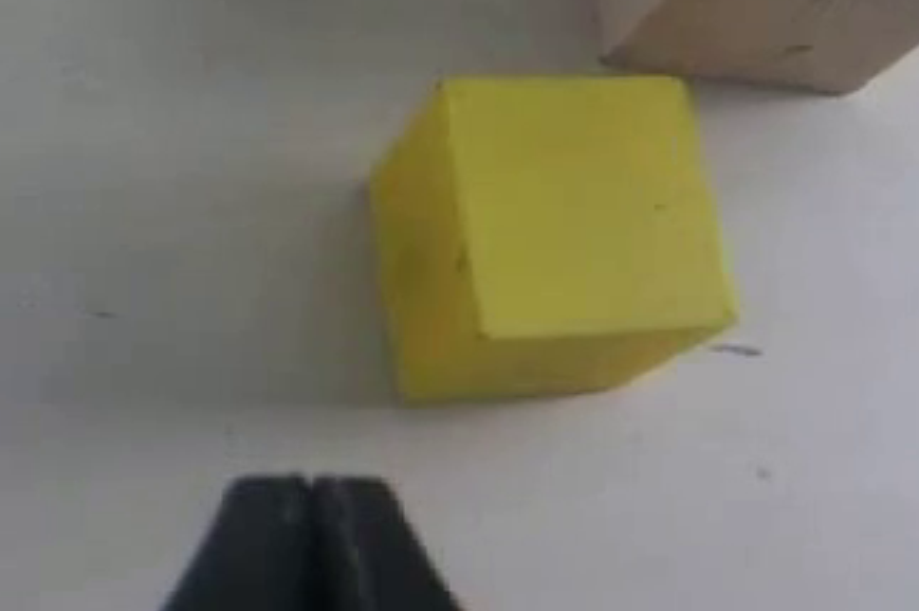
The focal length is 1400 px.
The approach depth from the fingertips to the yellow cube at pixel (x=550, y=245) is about 17.2 cm.
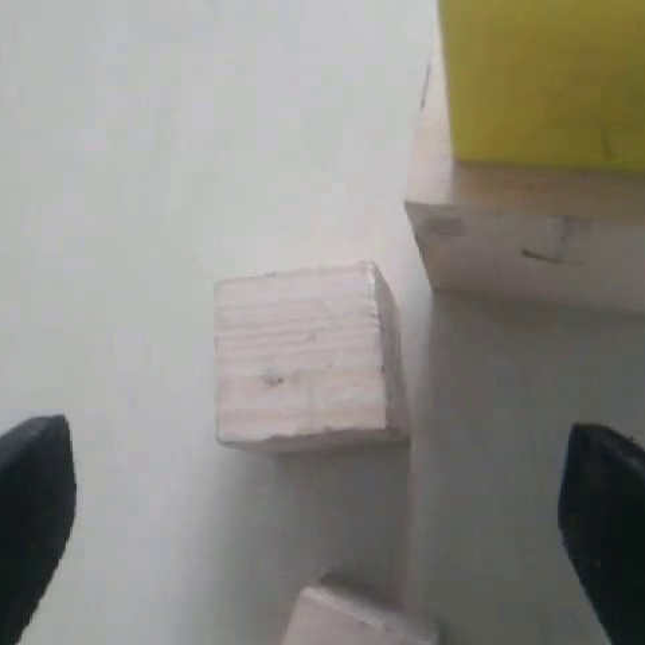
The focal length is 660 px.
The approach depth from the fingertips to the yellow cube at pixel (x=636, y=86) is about 2.2 cm.
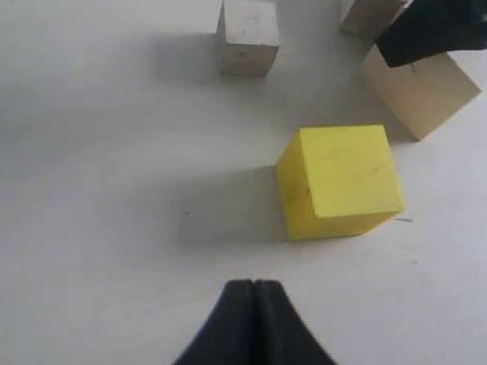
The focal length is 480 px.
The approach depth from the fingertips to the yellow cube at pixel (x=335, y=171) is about 17.9 cm.
